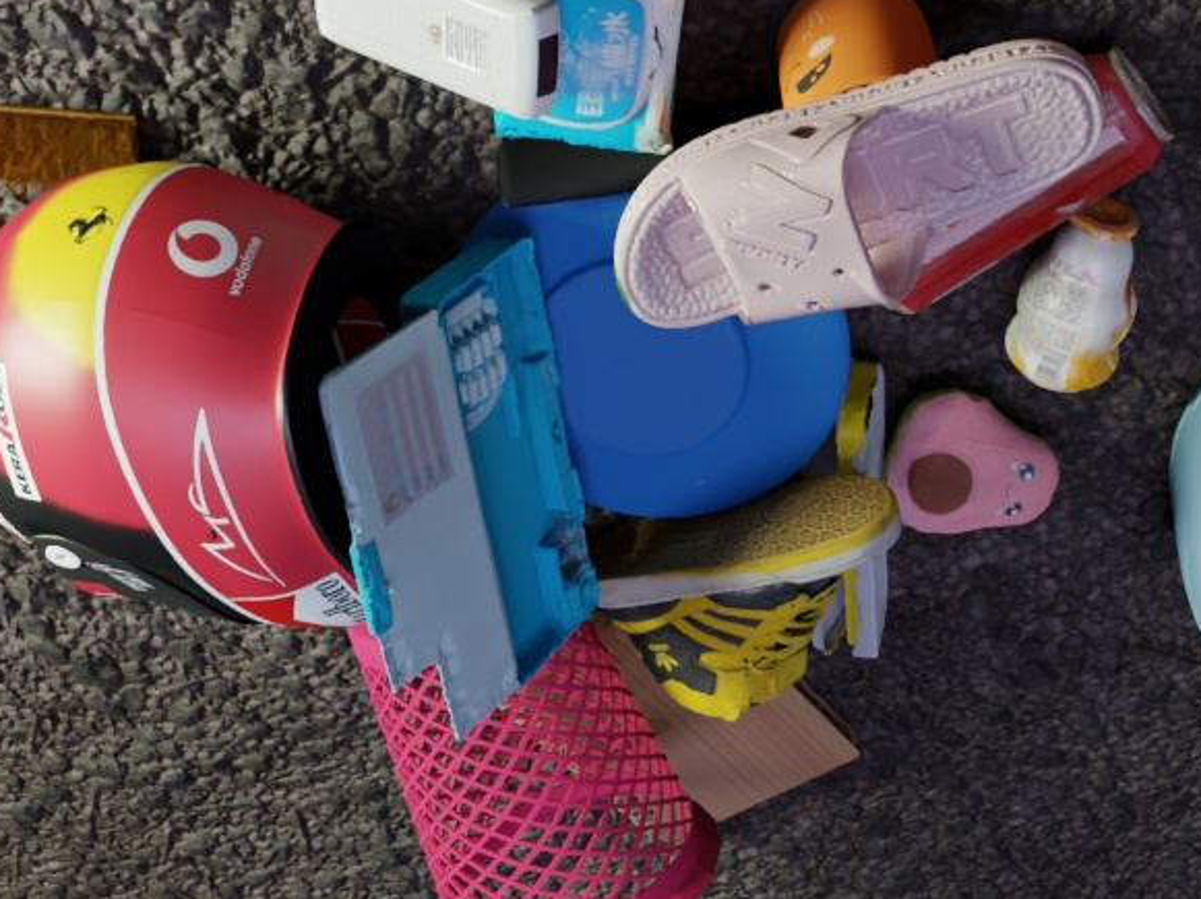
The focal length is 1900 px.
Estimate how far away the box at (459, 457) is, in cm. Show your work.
Edge pixels: (420, 285), (500, 704)
True span parallel to the image plane ≈ 21.8 cm
Span in the image = √((500 − 420)² + (704 − 285)²) = 427 px
Depth = focal length × true span / span in the image = 1900 × 21.8 / 427 = 97.0 cm
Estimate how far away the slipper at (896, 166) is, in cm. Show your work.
Edge pixels: (616, 283), (1115, 132)
True span parallel to the image plane ≈ 23.7 cm
Span in the image = √((1115 − 616)² + (283 − 132)²) = 521 px
Depth = focal length × true span / span in the image = 1900 × 23.7 / 521 = 86.4 cm
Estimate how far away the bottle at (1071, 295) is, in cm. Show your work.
Edge pixels: (1110, 197), (1050, 391)
True span parallel to the image plane ≈ 11.0 cm
Span in the image = √((1110 − 1050)² + (391 − 197)²) = 203 px
Depth = focal length × true span / span in the image = 1900 × 11.0 / 203 = 103.0 cm
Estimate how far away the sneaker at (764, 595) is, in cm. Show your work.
Edge pixels: (600, 607), (900, 530)
True span parallel to the image plane ≈ 17.8 cm
Span in the image = √((900 − 600)² + (607 − 530)²) = 310 px
Depth = focal length × true span / span in the image = 1900 × 17.8 / 310 = 109.1 cm
